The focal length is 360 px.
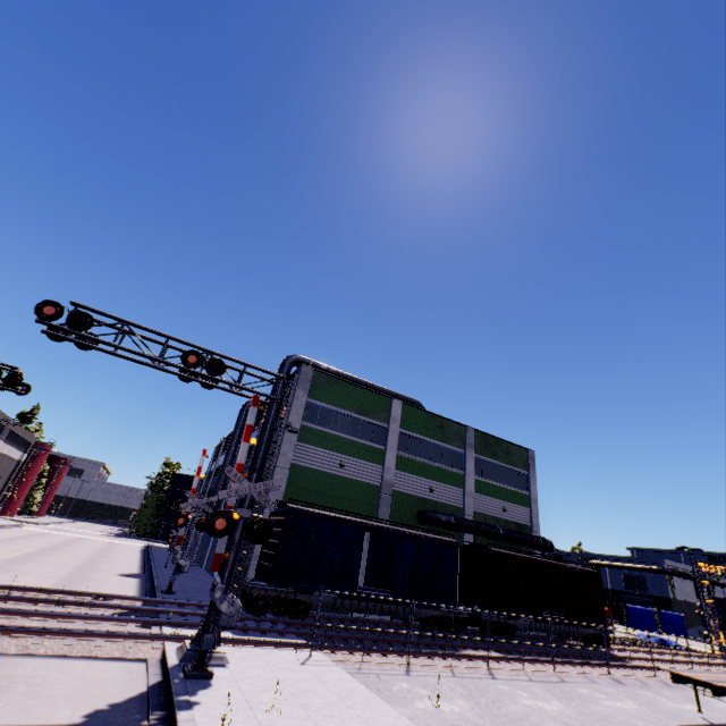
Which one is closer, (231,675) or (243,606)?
(231,675)

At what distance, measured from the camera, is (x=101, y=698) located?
7.91 metres

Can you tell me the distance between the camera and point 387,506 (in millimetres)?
26141

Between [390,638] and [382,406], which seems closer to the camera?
[390,638]

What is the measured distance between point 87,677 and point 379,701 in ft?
23.8

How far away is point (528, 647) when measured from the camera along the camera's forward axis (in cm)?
2211

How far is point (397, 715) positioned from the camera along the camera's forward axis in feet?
29.5

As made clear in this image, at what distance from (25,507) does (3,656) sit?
86614 millimetres

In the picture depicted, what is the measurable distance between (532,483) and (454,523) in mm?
11989

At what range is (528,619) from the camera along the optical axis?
22.8 meters

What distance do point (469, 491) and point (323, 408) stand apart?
14283 mm

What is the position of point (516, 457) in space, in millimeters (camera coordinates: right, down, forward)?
(14714, 9068, 34750)

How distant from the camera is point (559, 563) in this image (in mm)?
25875

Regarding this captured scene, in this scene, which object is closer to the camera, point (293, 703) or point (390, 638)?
point (293, 703)

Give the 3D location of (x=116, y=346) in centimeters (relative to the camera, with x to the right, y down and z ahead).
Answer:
(-798, -53, 1173)

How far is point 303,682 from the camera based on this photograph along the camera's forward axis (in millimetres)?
10055

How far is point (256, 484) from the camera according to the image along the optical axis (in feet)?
37.4

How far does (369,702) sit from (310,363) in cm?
2105

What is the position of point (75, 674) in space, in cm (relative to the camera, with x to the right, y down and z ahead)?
(-698, 756, 881)

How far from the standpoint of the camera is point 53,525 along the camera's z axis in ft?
197

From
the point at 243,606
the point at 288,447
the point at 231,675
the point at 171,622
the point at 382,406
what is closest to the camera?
the point at 231,675

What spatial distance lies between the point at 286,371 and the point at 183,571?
1348 cm

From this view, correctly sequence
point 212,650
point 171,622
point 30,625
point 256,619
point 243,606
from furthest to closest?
point 243,606
point 256,619
point 171,622
point 30,625
point 212,650
